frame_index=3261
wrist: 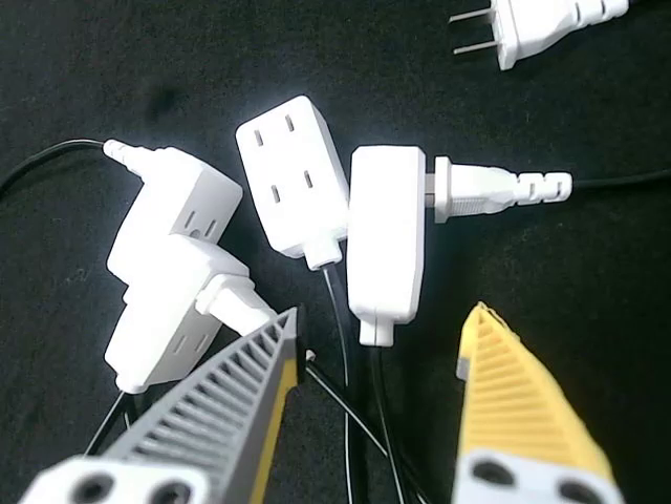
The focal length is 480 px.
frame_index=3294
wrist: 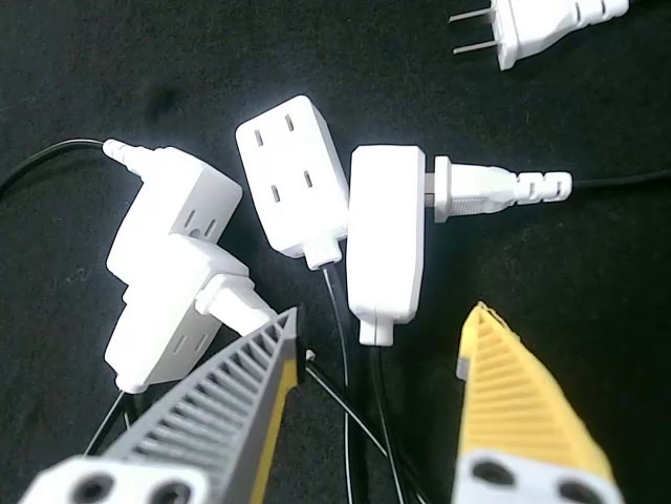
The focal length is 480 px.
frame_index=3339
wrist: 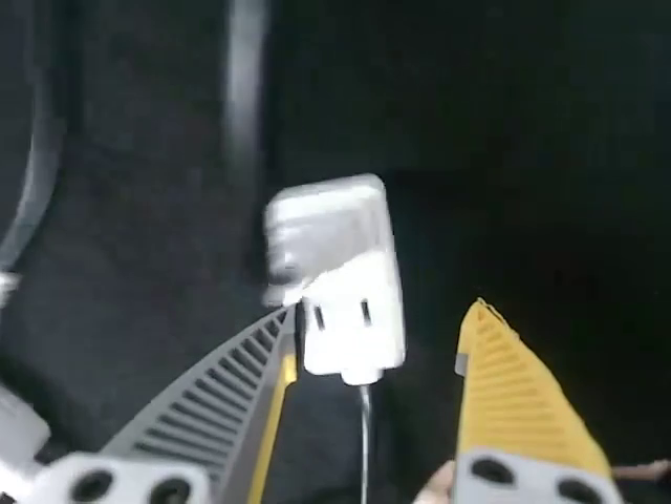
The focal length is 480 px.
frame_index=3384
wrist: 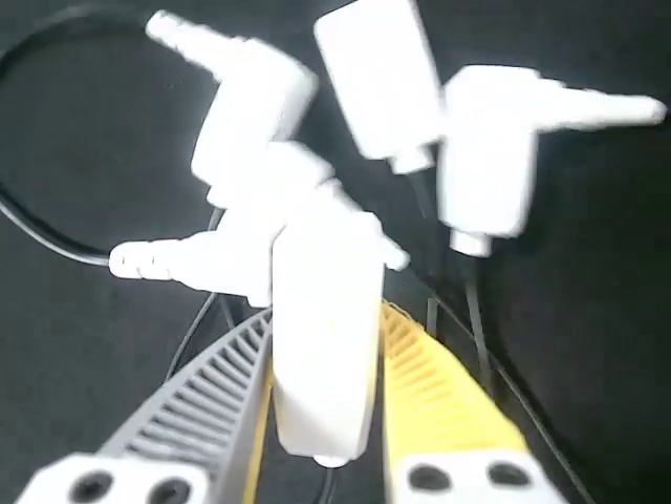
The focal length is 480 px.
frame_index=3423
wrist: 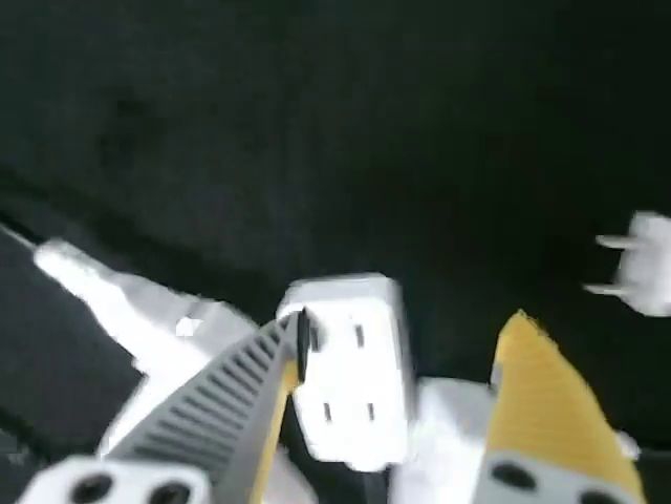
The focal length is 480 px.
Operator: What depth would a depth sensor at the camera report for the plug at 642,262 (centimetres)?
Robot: Approx. 11.8 cm
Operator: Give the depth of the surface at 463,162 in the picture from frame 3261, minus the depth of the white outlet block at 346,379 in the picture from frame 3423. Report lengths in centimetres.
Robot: 4.1 cm
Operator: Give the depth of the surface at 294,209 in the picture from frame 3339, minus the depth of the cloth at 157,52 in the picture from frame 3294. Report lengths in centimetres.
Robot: -9.8 cm
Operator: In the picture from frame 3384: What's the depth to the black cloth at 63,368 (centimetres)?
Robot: Approx. 22.5 cm
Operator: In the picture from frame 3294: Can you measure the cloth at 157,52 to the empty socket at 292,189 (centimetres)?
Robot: Approx. 11.7 cm
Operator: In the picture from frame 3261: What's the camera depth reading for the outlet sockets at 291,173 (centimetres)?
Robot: Approx. 15.8 cm
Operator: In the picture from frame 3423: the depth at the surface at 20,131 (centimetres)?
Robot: Approx. 11.4 cm
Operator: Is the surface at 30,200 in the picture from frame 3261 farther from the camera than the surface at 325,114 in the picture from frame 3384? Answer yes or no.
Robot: Yes
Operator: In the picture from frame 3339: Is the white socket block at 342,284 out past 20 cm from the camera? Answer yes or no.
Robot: No
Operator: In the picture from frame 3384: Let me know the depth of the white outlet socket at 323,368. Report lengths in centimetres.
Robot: Approx. 10.8 cm
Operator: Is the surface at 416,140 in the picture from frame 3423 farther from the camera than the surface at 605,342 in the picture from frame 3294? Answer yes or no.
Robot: No
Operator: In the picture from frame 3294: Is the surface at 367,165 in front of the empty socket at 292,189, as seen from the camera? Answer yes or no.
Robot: Yes
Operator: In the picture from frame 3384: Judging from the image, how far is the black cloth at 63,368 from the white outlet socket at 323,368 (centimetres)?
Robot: Approx. 17.3 cm
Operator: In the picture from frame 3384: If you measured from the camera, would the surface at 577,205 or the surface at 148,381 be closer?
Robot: The surface at 577,205
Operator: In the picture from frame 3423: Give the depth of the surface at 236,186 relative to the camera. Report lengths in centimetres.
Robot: Approx. 11.7 cm
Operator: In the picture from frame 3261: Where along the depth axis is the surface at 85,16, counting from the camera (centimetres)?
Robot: Approx. 24.7 cm
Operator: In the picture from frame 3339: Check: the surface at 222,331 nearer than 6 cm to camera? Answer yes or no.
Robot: No
